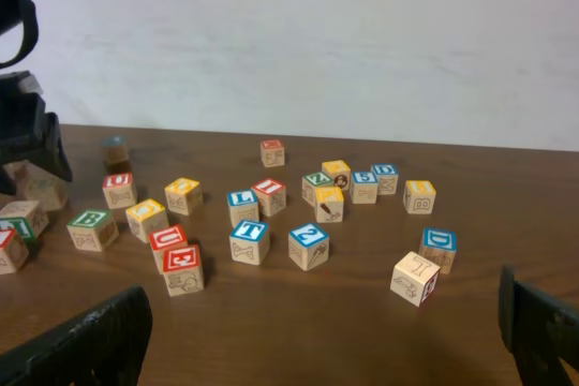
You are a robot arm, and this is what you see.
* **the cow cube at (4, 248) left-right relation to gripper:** left
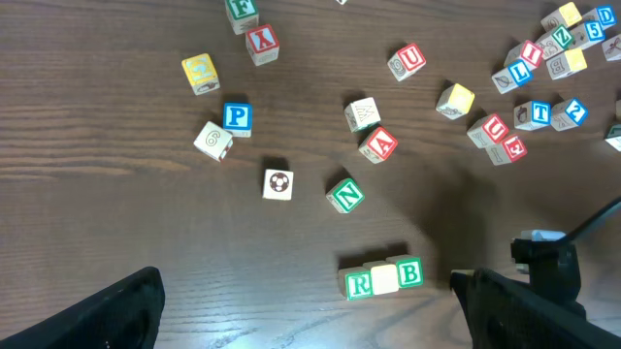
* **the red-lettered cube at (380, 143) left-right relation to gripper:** right
